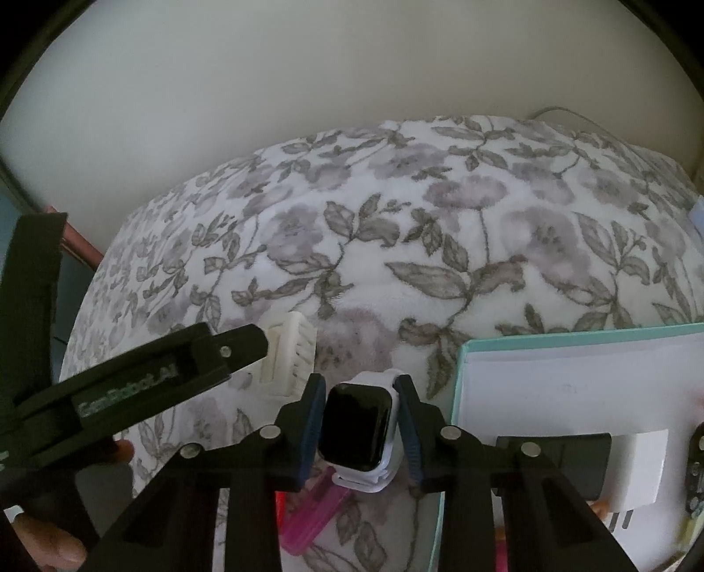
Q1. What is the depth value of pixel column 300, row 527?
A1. 11.8 centimeters.

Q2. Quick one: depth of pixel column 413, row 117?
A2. 27.4 centimeters.

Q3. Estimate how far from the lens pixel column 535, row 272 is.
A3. 14.8 centimeters.

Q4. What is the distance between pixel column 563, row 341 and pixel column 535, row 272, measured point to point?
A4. 6.0 centimeters.

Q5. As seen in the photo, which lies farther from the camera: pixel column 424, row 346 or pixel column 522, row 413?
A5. Pixel column 424, row 346.

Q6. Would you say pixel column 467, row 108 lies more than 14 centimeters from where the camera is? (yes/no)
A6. Yes.

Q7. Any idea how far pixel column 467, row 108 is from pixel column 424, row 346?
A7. 32.5 centimeters.

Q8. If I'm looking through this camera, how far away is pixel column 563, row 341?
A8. 10.6 centimeters.

